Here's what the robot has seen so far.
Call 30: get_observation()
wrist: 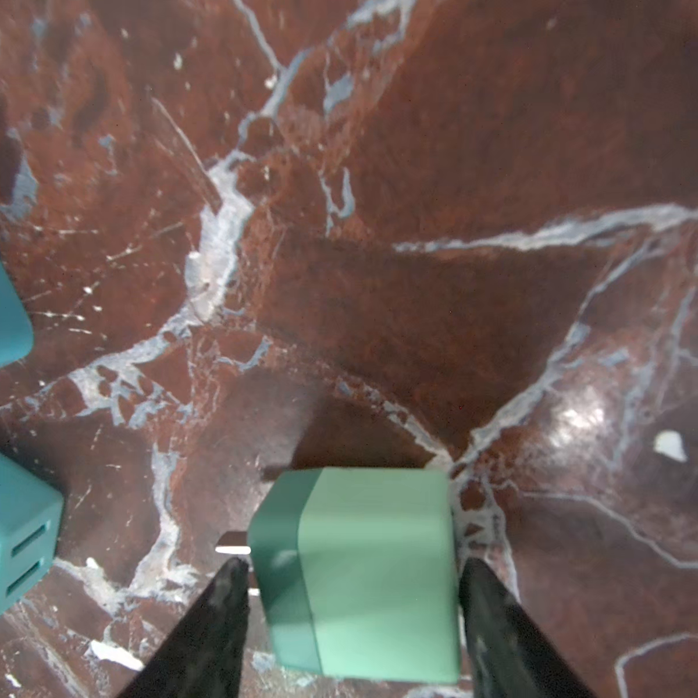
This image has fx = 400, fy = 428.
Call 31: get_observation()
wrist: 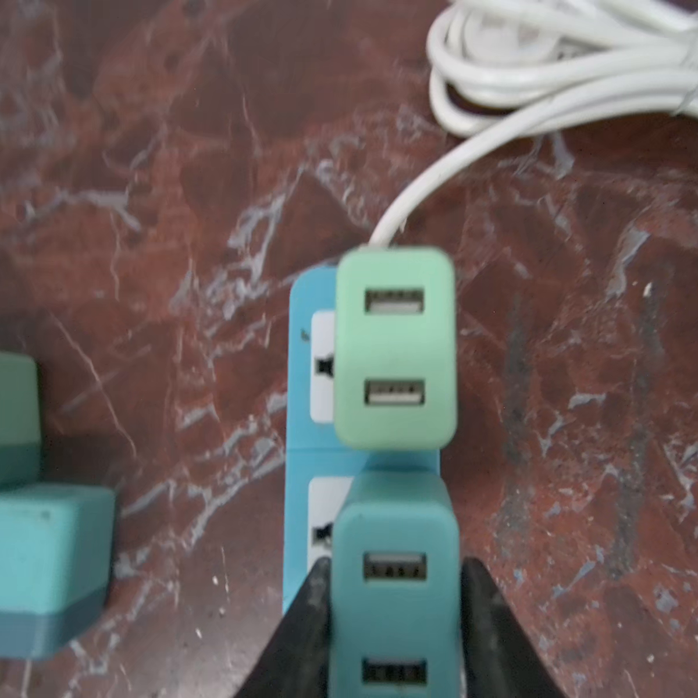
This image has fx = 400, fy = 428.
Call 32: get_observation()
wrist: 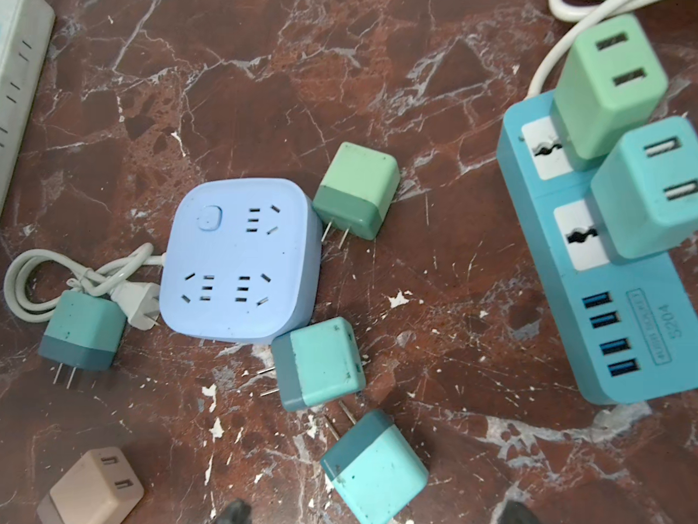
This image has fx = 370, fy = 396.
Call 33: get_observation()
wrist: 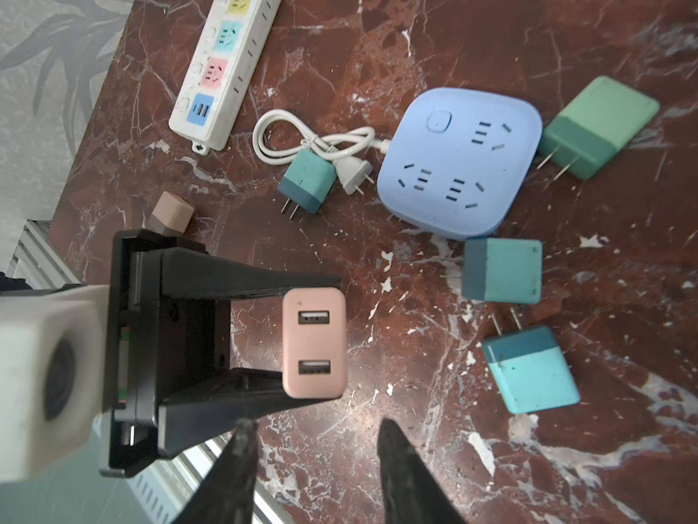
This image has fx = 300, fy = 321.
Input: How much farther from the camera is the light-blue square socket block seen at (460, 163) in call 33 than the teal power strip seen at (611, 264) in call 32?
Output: 0.040 meters.
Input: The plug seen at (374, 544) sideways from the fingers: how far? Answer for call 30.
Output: Right: 0.006 meters.
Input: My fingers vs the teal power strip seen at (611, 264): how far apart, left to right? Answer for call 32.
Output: Right: 0.121 meters.
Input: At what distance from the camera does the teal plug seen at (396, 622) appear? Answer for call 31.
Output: 0.076 meters.
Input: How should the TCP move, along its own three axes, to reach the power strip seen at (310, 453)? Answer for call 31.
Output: Left: 0.023 meters; up: 0.009 meters; forward: 0.031 meters.
